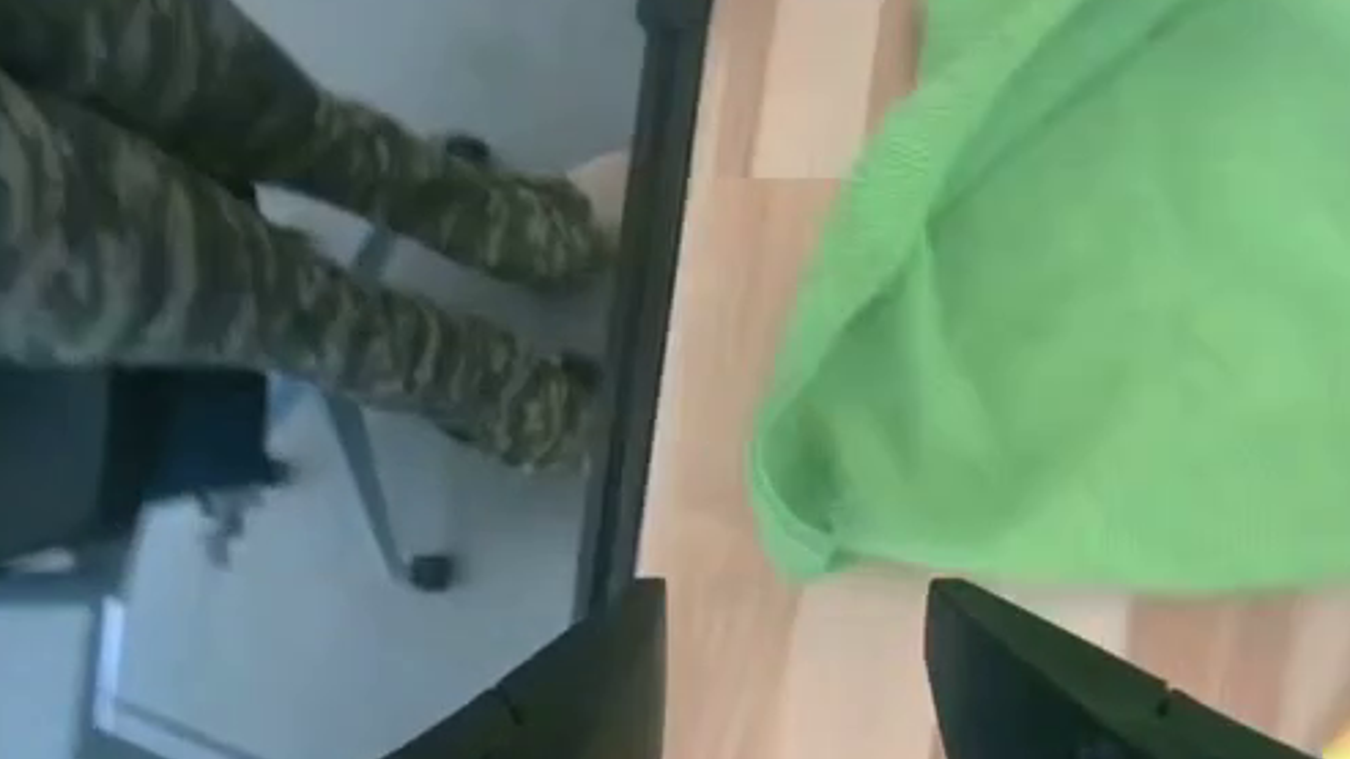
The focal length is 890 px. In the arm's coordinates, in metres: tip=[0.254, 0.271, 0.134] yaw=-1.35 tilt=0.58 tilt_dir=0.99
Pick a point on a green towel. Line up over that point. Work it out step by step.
Green towel: at (1187, 346)
Where the gripper would land: (970, 548)
Error right in the image ≈ 0.054 m
Error up in the image ≈ 0.052 m
Image right, in the arm's axes = (cos(yaw), sin(yaw)) = (cos(-1.35), sin(-1.35)) = (0.219, -0.976)
Image up, in the arm's axes = (-sin(yaw), cos(yaw)) = (0.976, 0.219)
Move = error right × image right + error up × image up = 0.054 × (0.219, -0.976) + 0.052 × (0.976, 0.219) = (0.063, -0.041) m
New position = tip + move = (0.254, 0.271) + (0.063, -0.041) = (0.317, 0.230) m
Length of the move = √(0.063² + (-0.041)²) = 0.075 m
Lined up to begin with (within 0.02 m)? 0.075 ≥ 0.02, so no
